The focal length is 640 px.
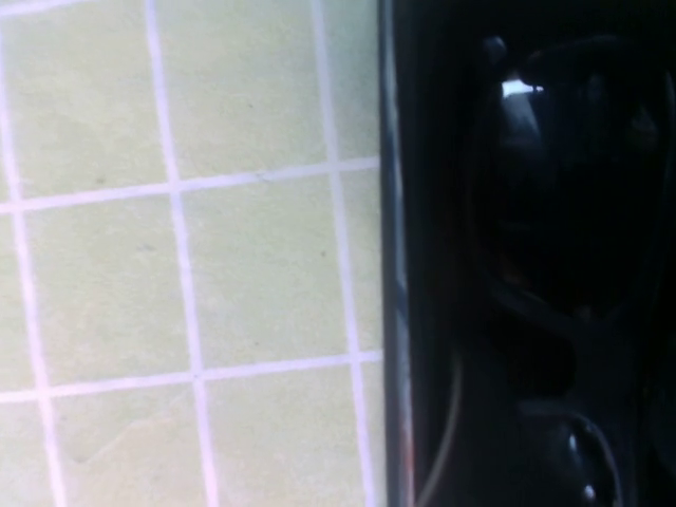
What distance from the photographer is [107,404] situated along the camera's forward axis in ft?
0.56

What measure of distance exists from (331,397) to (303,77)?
82 millimetres

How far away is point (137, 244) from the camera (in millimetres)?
166

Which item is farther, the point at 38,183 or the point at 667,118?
the point at 38,183

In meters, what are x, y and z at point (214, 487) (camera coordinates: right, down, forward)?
(-0.032, 0.059, 0.172)

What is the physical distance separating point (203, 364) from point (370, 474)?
5.3 centimetres

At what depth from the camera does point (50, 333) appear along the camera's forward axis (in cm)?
16.9

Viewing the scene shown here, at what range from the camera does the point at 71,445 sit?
0.563 feet

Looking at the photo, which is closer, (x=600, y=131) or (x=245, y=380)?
(x=600, y=131)

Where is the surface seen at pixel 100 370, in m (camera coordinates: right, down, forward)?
(-0.062, 0.027, 0.169)

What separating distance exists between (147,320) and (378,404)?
0.06 metres

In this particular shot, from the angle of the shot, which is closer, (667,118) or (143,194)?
(667,118)

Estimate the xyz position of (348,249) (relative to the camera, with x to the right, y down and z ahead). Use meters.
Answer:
(0.003, -0.004, 0.164)

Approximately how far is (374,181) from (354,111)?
0.02 metres

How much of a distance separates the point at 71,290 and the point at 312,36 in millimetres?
90

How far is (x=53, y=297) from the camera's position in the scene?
168 millimetres

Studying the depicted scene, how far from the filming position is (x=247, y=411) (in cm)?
16.8

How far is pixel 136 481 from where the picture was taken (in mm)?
172

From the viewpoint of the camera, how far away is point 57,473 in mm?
173

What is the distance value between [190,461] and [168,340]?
33 mm

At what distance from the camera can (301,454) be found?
6.69 inches
